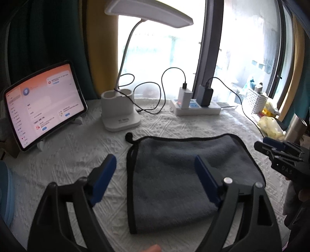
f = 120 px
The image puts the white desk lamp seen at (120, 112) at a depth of 31.3 cm.
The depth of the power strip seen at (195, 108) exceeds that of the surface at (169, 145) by 11.8 cm.
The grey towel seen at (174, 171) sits 20.6 cm from the camera.
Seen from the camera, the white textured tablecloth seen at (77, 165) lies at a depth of 19.4 cm.
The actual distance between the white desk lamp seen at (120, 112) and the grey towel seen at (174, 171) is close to 20.5 cm.
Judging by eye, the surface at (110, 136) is 27.1 cm from the camera.
